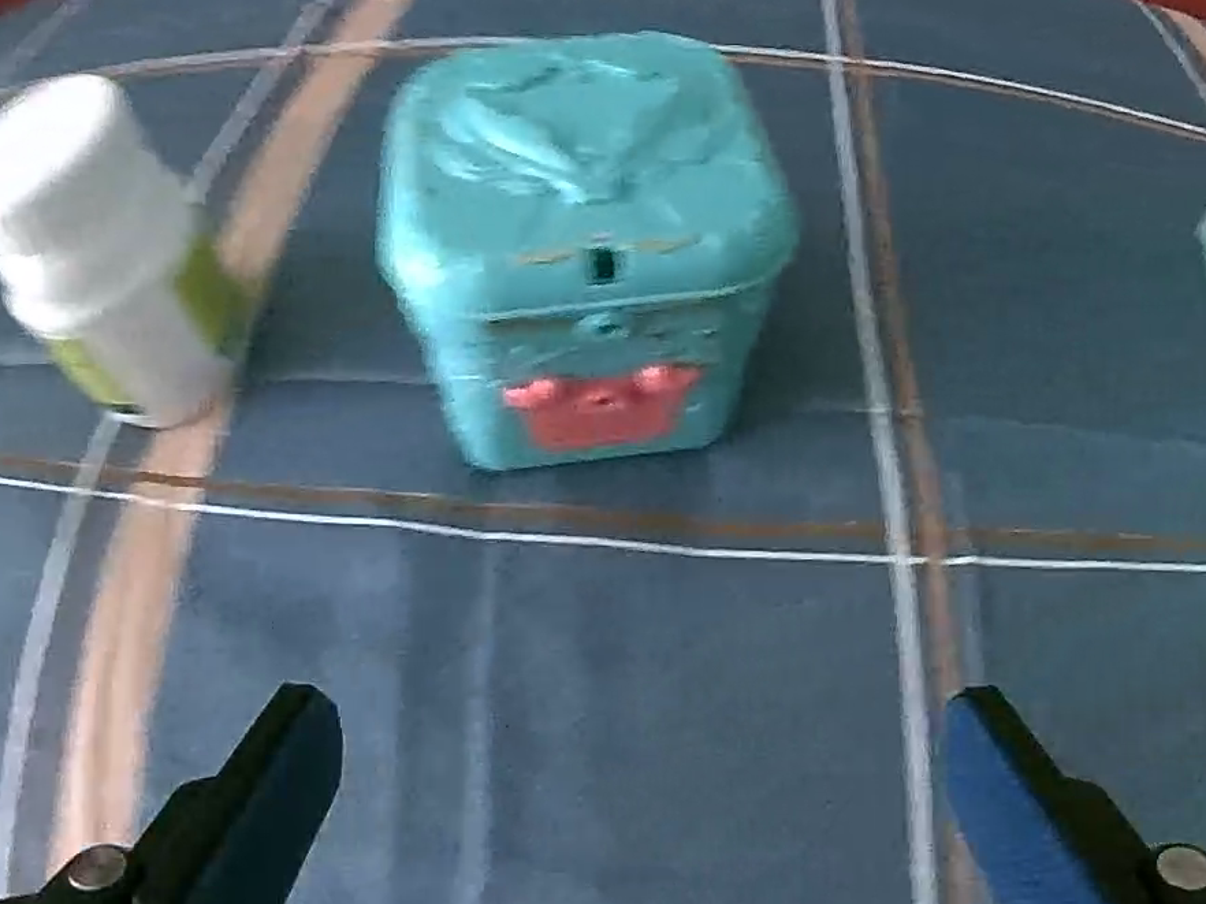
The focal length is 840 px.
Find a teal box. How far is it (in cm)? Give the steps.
Pixel: (587, 223)
Opposite edges: (382, 270), (794, 224)
Size in the image = sqrt((794 - 382)**2 + (270 - 224)**2) = 415 px
Real size ~ 8.1 cm
Depth = focal length * real size / size in the image = 840 * 8.1 / 415 = 16.4 cm
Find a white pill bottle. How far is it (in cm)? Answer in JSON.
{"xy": [93, 235], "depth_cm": 16.6}
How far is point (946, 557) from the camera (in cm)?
20.6
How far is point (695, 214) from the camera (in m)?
0.154
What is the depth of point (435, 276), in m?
0.150
